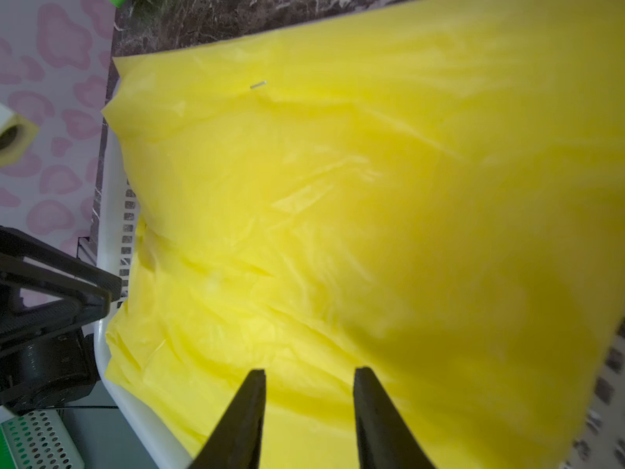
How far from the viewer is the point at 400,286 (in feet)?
0.381

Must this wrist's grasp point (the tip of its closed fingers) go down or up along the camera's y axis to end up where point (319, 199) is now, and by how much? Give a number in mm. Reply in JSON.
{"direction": "up", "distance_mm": 67}

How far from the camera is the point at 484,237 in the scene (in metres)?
0.102

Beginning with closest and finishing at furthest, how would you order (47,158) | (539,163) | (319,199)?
(539,163)
(319,199)
(47,158)

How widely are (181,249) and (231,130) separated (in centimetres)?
8.6

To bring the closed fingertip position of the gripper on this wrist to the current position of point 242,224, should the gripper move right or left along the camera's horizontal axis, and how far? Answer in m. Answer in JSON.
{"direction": "left", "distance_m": 0.038}

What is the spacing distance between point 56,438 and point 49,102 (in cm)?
63.5

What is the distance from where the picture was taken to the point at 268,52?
0.124m

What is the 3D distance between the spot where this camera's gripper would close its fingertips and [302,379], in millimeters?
48

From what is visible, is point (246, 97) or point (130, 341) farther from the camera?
point (130, 341)

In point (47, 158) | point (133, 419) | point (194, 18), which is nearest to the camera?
point (133, 419)

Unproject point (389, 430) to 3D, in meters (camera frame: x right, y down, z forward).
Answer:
(0.019, 0.046, 0.067)

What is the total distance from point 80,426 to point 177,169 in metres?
0.704

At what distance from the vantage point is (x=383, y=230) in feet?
0.384

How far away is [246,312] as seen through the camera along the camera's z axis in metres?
0.154

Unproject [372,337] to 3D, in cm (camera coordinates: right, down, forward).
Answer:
(2.7, 4.4, 12.2)

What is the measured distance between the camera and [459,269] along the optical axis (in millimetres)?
107

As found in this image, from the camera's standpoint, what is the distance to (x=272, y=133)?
0.439 ft

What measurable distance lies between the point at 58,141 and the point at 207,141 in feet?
1.827

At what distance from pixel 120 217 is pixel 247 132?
0.562ft

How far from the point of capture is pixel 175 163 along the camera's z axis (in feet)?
0.554

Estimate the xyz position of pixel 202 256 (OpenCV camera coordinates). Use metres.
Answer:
(-0.072, 0.013, 0.168)

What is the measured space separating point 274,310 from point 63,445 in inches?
28.82

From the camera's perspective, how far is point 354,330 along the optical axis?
4.93 inches

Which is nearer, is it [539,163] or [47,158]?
[539,163]

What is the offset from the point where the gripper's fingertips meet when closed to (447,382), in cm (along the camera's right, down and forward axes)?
(5.8, 0.6, 1.6)

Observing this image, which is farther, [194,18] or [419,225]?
[194,18]
